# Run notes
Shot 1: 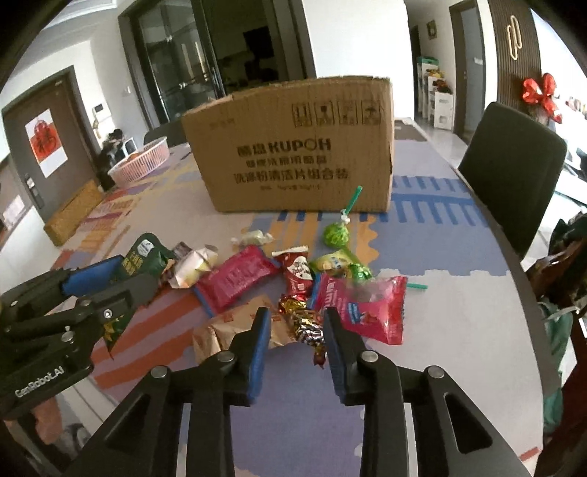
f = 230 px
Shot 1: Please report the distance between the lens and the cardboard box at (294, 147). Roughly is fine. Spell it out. Eight inches
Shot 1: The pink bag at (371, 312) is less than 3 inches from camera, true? No
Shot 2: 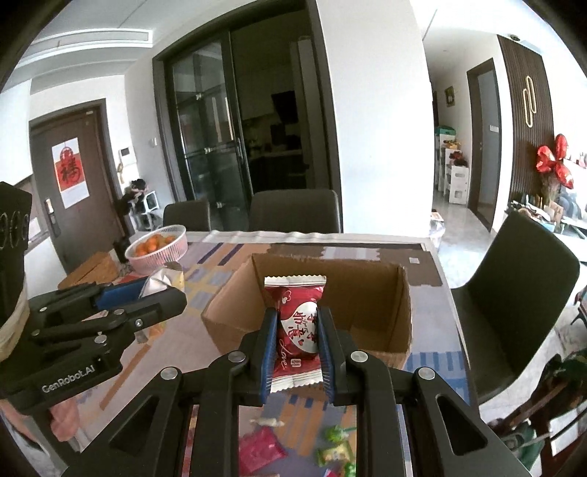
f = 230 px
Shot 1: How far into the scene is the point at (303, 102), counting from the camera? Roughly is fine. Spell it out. Seven inches
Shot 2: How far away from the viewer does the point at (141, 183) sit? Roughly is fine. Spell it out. Seventy-two inches
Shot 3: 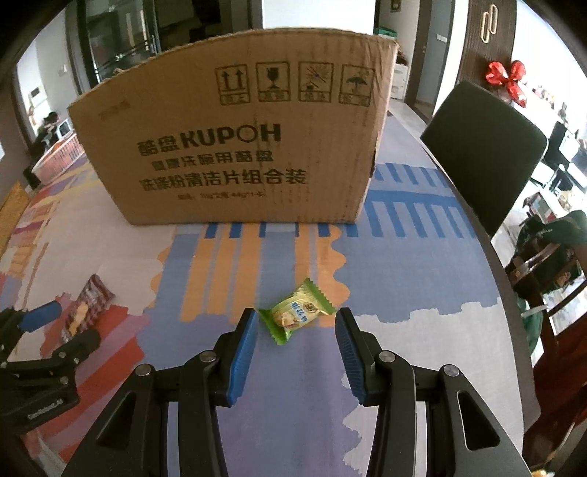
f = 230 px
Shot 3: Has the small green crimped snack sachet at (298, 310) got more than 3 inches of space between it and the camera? Yes
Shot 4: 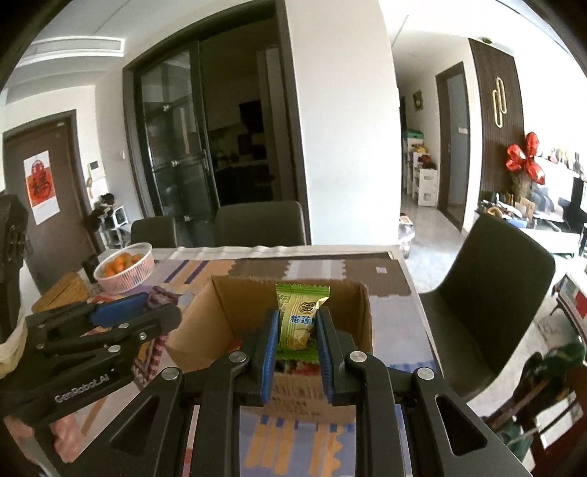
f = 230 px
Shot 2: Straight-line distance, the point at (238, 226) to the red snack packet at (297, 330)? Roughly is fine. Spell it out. Seventy-eight inches
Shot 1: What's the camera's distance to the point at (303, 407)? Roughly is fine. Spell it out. Five inches
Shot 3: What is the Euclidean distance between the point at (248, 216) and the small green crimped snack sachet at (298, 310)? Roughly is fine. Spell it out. Four inches
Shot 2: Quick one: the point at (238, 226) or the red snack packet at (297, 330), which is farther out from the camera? The point at (238, 226)
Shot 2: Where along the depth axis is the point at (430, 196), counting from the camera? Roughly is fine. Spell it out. Forty-seven inches
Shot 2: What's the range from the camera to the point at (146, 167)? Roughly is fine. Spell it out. Seventy-one inches
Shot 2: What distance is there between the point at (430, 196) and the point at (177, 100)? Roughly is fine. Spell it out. Eighty-five inches
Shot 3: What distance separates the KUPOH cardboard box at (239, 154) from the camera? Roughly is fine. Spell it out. Five inches
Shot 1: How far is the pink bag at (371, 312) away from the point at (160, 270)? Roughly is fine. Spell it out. Five inches
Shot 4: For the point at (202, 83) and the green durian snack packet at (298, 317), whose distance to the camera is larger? The point at (202, 83)
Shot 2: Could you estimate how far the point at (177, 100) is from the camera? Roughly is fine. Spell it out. Fifty-eight inches
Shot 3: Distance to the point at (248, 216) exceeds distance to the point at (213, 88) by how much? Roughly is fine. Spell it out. Four inches
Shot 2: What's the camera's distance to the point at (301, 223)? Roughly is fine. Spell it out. Thirty-three inches
